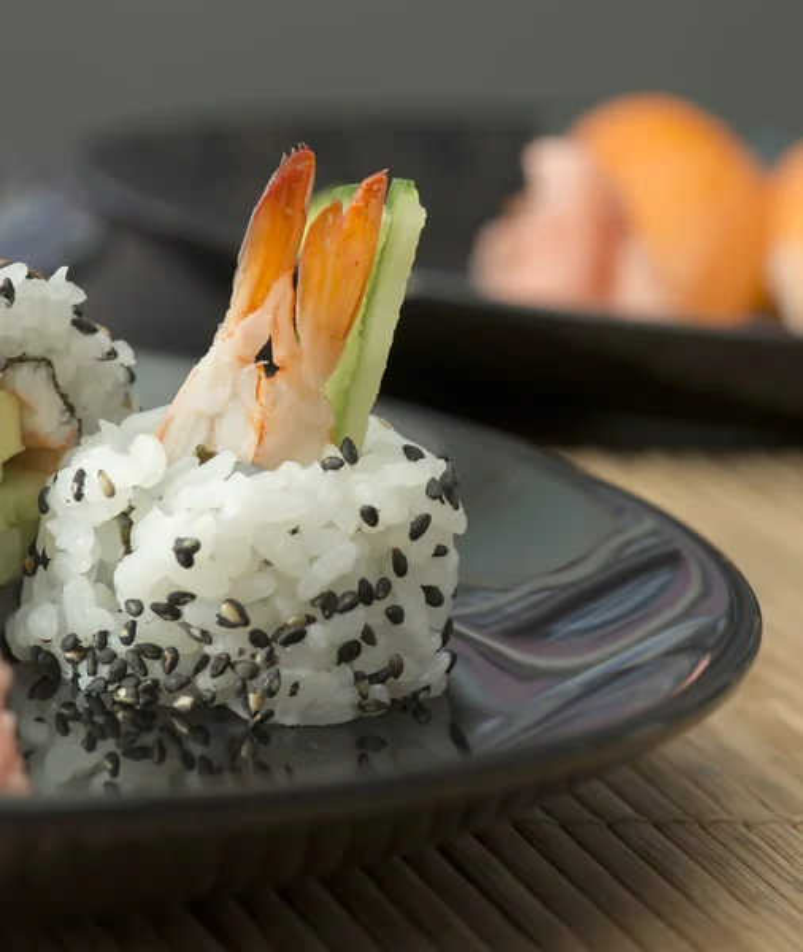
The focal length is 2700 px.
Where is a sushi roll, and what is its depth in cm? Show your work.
Position in the image: (264, 495)
Endpoints: (183, 710), (383, 176)
Span in pixels = √((383 - 183)² + (710 - 176)²) = 570 px
True span ≈ 6.2 cm
Depth = focal length · true span / span in pixels = 2700 · 6.2 / 570 = 29.4 cm
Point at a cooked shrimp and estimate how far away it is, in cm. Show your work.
Position in the image: (284, 319)
Endpoints: (230, 449), (380, 173)
Span in pixels = √((380 - 230)² + (449 - 173)²) = 314 px
True span ≈ 3.4 cm
Depth = focal length · true span / span in pixels = 2700 · 3.4 / 314 = 29.2 cm
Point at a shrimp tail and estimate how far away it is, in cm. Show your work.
Position in the image: (337, 275)
Endpoints: (310, 383), (367, 178)
Span in pixels = √((367 - 310)² + (383 - 178)²) = 213 px
True span ≈ 2.3 cm
Depth = focal length · true span / span in pixels = 2700 · 2.3 / 213 = 29.2 cm
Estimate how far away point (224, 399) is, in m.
0.298
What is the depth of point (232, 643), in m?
0.295
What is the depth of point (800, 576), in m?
0.375
